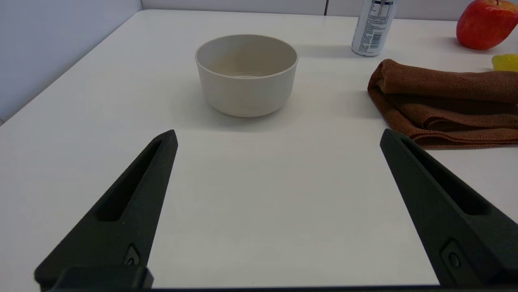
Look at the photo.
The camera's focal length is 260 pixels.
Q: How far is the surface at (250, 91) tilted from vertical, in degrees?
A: 10
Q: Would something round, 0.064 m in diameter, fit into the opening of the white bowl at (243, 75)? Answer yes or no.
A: Yes.
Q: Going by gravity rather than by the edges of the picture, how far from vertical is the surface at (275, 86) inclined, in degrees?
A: 9
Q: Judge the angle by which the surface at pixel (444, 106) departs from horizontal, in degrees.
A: 13
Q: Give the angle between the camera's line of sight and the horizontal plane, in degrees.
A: 43
